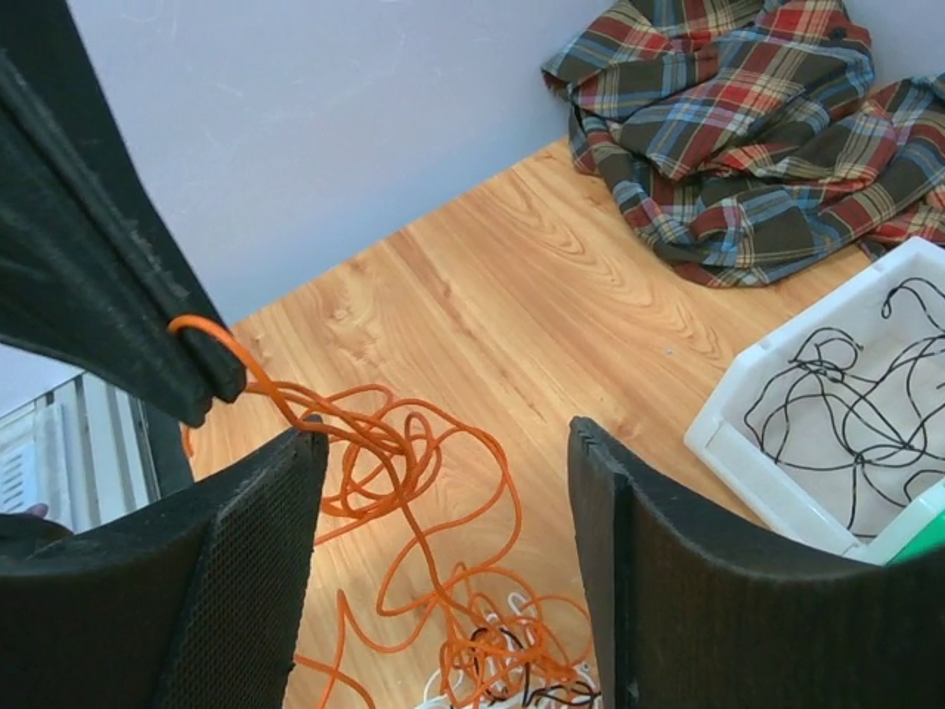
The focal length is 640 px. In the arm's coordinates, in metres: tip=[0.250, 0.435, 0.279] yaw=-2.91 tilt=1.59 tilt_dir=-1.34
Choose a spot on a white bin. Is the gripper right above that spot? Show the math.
White bin: pixel (799, 498)
Going straight down, the gripper lands at: (574, 702)
Error right in the picture ≈ 0.133 m
Error up in the picture ≈ 0.081 m
Picture right, in the arm's axes = (cos(yaw), sin(yaw)) = (cos(-2.91), sin(-2.91)) = (-0.973, -0.230)
Picture up, in the arm's axes = (-sin(yaw), cos(yaw)) = (0.230, -0.973)
Move = error right × picture right + error up × picture up = 0.133 × (-0.973, -0.230) + 0.081 × (0.230, -0.973) = (-0.111, -0.109) m
New position = tip + move = (0.250, 0.435) + (-0.111, -0.109) = (0.139, 0.326) m
Length of the move = √((-0.111)² + (-0.109)²) = 0.156 m
Lined up (within 0.02 m)? 0.156 ≥ 0.02, so no
